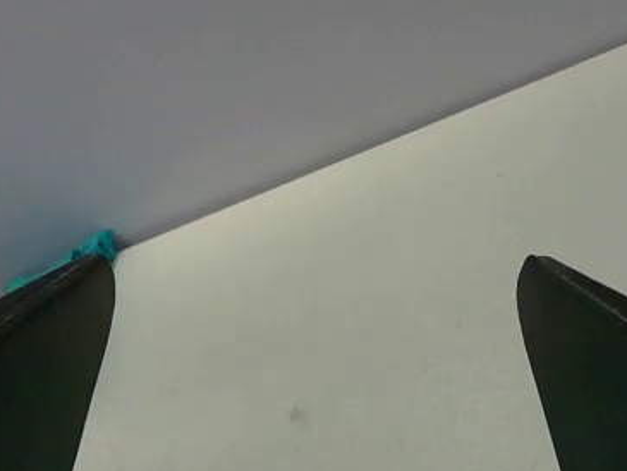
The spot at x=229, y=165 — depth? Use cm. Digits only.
70.4
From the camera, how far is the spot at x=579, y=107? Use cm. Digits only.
52.3
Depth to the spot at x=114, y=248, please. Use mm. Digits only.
830
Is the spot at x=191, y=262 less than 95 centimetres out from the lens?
yes
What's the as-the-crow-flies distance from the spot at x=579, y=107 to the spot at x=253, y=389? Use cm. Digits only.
34.4
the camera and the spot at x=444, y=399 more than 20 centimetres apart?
yes
